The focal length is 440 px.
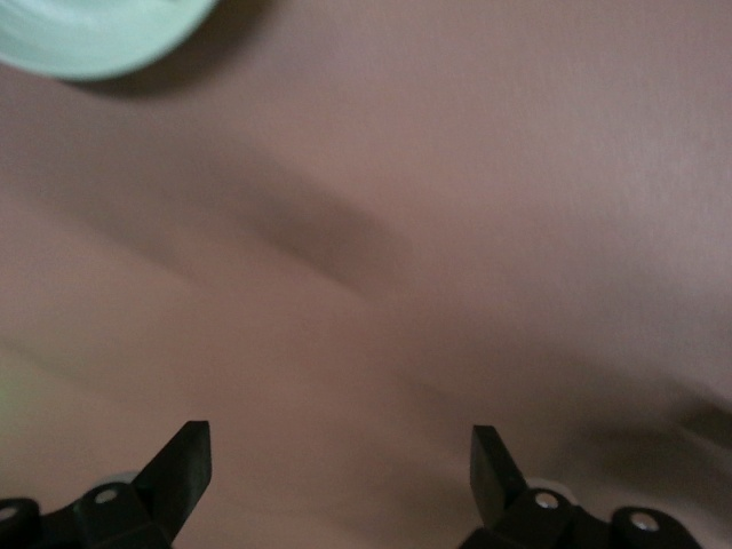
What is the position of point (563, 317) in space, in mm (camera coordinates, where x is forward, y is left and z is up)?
(250, -109, -21)

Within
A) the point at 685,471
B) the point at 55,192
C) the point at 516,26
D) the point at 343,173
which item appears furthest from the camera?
the point at 685,471

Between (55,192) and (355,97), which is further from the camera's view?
(55,192)

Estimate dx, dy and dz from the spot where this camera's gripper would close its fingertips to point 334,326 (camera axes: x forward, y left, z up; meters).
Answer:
(0.107, 0.011, 0.033)

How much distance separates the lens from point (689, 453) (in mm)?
275

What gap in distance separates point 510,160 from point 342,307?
0.404 ft

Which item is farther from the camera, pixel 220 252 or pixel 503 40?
pixel 220 252

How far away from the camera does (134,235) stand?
26.4 centimetres

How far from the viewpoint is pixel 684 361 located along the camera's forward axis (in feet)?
0.824

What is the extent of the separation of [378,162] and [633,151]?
0.405 ft

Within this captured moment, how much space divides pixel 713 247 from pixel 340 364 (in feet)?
0.702

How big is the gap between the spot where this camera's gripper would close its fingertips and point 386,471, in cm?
16.8

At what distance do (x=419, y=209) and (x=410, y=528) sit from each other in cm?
24.6

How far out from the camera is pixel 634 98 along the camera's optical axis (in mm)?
202

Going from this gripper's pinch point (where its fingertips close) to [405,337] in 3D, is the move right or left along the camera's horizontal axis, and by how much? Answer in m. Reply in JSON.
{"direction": "right", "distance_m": 0.032}

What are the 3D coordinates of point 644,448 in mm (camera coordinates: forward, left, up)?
(278, -174, -107)

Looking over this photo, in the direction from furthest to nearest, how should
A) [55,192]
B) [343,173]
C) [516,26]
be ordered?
[55,192] > [343,173] > [516,26]

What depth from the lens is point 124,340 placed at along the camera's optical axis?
0.297 metres

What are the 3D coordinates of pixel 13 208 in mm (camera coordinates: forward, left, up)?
(268, 217, 43)

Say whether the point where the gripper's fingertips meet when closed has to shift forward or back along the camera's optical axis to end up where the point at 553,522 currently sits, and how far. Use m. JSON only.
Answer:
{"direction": "back", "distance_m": 0.068}

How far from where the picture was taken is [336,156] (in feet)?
0.754

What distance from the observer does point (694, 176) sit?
212 millimetres

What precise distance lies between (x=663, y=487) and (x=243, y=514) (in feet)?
0.999

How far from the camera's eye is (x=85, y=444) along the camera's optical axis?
0.342 metres

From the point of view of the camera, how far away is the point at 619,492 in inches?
11.60

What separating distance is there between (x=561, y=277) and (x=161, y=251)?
231mm

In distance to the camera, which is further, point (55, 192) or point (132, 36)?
point (55, 192)
